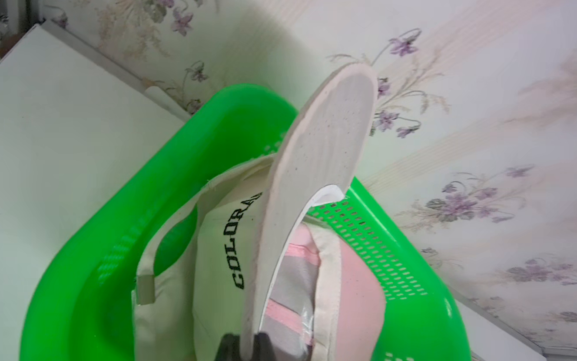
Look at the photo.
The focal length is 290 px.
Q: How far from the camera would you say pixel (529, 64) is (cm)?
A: The depth is 26.9 centimetres.
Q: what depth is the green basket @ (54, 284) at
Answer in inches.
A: That's 4.9 inches.
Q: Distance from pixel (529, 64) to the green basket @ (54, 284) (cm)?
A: Close to 36.4 centimetres.
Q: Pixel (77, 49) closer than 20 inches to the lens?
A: Yes
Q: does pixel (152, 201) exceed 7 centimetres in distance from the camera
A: Yes
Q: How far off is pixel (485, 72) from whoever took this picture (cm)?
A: About 27.8 centimetres from the camera.
